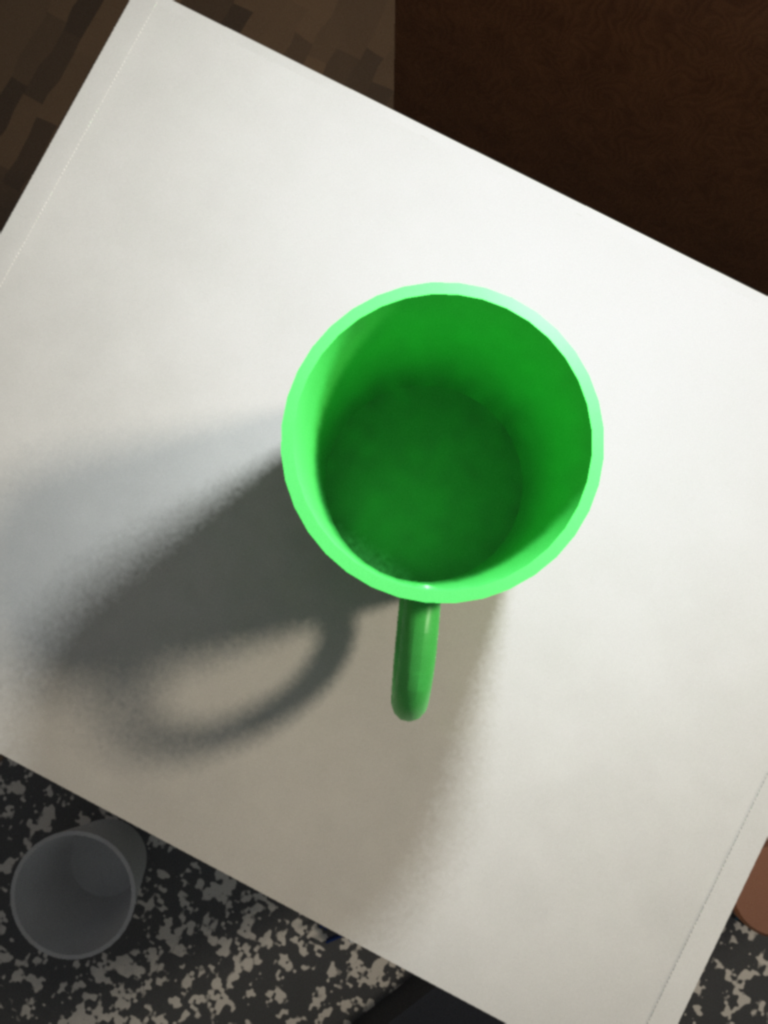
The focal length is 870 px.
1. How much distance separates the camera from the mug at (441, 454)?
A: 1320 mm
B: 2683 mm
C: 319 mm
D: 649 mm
C: 319 mm
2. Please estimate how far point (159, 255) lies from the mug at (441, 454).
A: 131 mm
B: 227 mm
A: 131 mm
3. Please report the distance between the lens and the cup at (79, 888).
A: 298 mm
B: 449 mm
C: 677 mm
C: 677 mm
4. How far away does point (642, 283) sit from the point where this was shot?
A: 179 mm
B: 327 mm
B: 327 mm
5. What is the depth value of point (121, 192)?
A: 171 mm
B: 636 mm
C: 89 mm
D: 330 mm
D: 330 mm
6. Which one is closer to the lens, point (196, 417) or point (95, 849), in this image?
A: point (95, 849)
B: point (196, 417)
B: point (196, 417)
